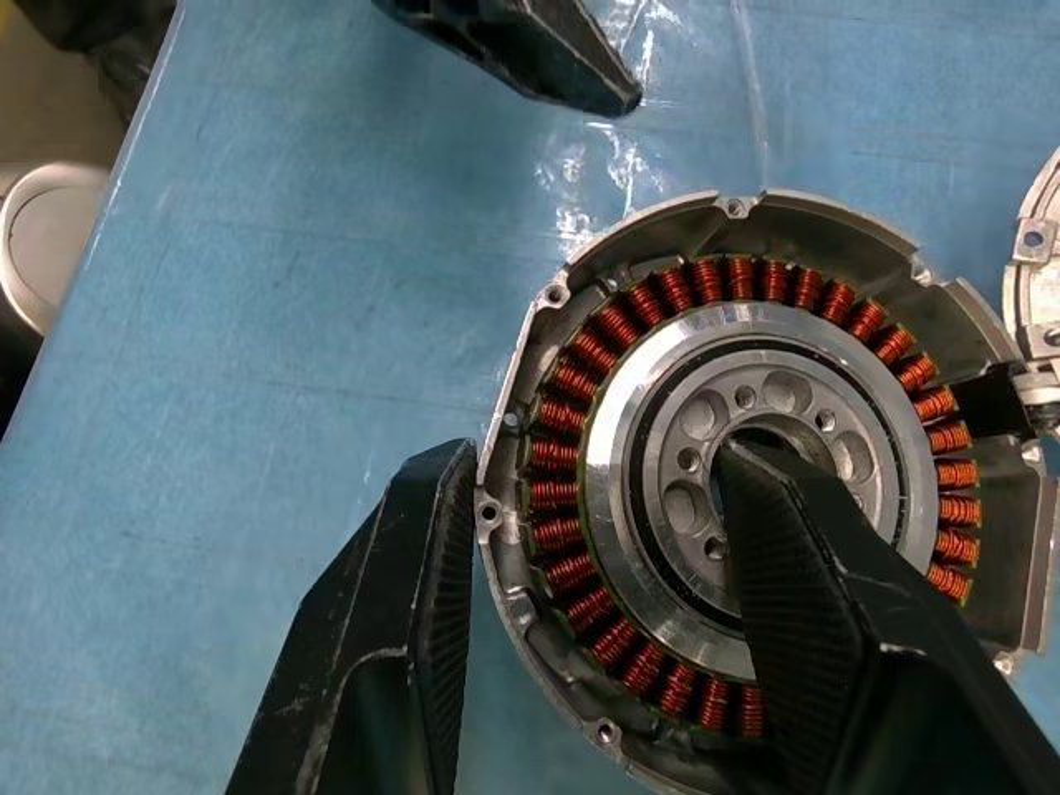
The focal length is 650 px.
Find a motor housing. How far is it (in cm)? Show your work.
Position in the image: (676, 484)
Edge pixels: (497, 605), (1017, 345)
Apparent span = sqrt((1017 - 497)^2 + (605 - 345)^2) = 581 px
Physical span ≈ 9.2 cm
Distance from the camera = focal length * physical span / apparent span = 650 * 9.2 / 581 = 10.3 cm
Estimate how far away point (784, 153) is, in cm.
15.6
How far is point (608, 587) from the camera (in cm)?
10.1
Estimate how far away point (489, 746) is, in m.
0.118
